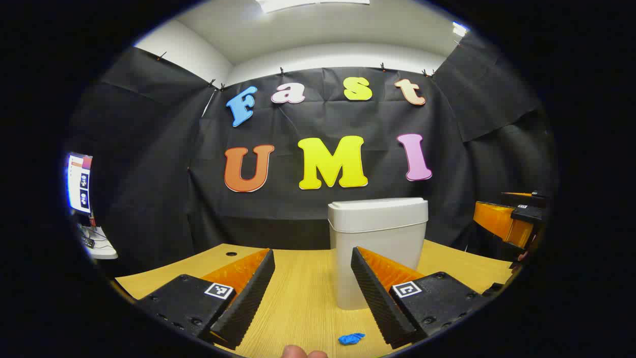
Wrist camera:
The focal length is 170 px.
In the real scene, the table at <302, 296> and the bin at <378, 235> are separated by 0.282 metres, point to point.
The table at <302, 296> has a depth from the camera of 0.308 metres.
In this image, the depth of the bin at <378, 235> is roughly 0.230 metres.
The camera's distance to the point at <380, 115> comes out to 0.810 metres.
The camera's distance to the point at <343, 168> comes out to 0.779 metres.
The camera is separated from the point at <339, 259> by 0.239 metres.
